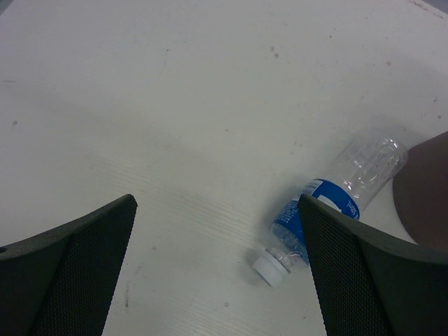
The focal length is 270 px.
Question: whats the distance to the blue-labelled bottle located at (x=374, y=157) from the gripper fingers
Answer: Roughly 27.2 centimetres.

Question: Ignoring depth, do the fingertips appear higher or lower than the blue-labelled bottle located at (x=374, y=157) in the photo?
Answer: Lower.

